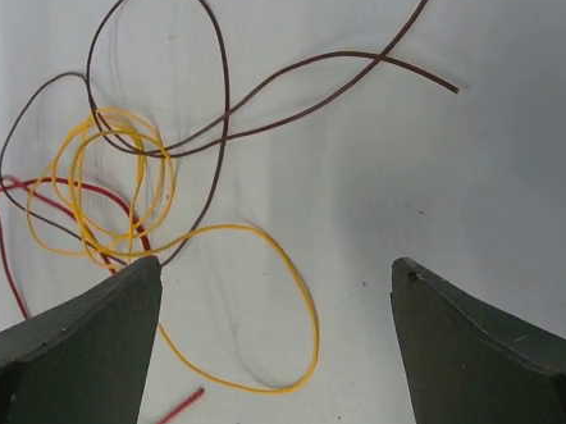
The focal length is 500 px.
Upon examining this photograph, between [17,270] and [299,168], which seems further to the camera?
[17,270]

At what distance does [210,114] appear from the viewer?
25.5cm

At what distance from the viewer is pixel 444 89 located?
18.2 cm

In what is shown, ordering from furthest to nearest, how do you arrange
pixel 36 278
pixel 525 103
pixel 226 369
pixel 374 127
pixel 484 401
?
pixel 36 278 → pixel 226 369 → pixel 374 127 → pixel 525 103 → pixel 484 401

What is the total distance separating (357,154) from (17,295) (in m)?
0.328

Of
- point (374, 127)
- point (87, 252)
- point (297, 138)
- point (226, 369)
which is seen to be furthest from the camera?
point (87, 252)

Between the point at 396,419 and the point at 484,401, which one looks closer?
the point at 484,401

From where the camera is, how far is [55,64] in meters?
0.342

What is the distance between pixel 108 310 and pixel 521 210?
136 millimetres

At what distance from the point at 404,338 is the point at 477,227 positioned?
0.206 feet

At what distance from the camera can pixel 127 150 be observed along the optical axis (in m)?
0.296

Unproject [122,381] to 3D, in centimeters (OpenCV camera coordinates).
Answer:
(-3.6, 3.8, 11.2)

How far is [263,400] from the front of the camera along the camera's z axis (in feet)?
0.808

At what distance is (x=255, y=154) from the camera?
0.782ft

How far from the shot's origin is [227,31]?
0.801 ft

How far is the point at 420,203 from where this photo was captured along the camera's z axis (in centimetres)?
19.1

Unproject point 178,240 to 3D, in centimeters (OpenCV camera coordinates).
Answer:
(-5.7, 1.5, 27.6)

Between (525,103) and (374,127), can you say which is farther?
(374,127)

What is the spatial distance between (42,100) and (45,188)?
64 millimetres

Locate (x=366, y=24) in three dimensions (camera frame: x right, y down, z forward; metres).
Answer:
(0.033, -0.074, 0.199)

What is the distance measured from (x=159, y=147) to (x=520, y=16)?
19.0 centimetres

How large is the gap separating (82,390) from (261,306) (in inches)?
6.12

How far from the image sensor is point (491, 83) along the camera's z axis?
17.2cm
